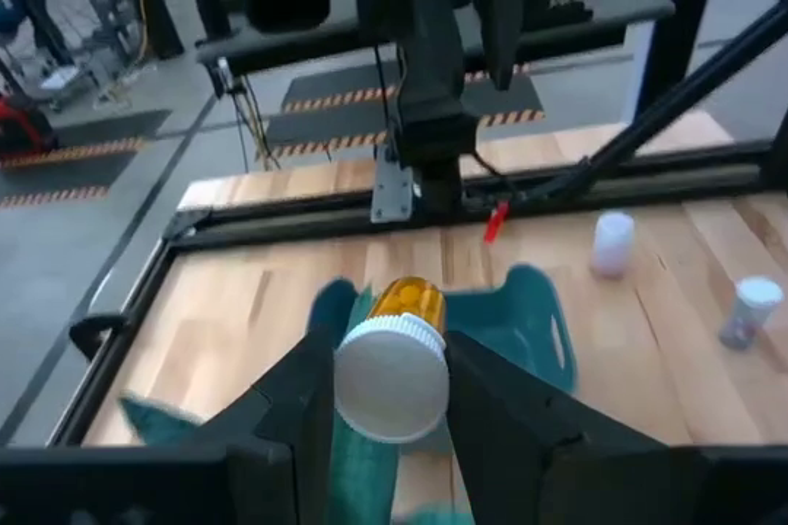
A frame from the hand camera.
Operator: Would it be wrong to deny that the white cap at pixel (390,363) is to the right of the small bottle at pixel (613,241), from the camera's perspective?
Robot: No
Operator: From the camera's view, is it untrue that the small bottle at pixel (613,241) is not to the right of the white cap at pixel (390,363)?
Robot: Yes
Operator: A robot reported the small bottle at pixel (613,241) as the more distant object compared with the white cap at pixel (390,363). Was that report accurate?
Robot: Yes
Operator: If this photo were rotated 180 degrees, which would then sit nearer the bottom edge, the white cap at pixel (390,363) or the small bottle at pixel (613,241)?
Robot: The small bottle
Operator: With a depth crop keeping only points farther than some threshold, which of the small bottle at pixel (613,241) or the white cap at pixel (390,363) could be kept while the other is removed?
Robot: The small bottle
